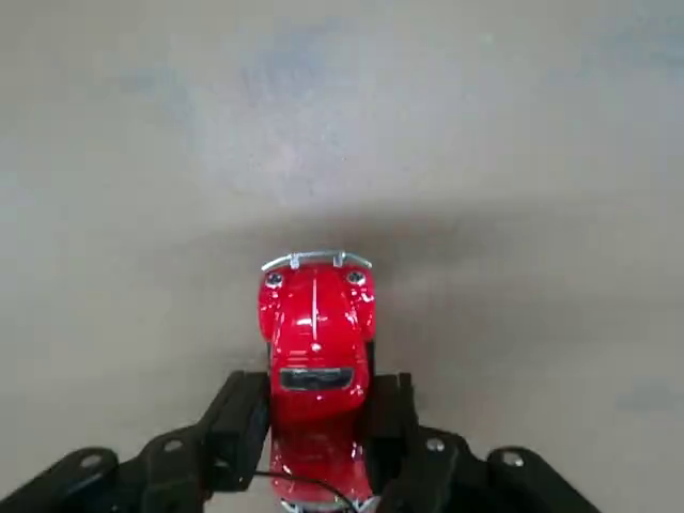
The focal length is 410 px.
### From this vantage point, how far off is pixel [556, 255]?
Roughly 21.3 cm

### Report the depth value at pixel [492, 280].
Roughly 21.6 cm

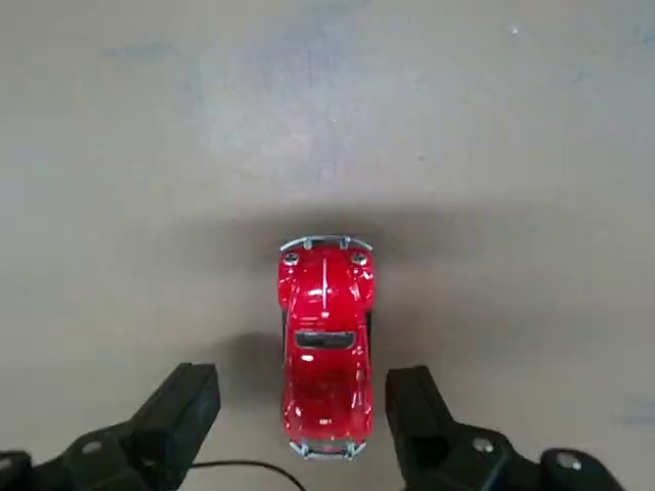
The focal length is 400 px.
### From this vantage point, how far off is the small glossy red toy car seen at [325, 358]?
Roughly 16.1 cm

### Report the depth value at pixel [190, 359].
Roughly 20.2 cm

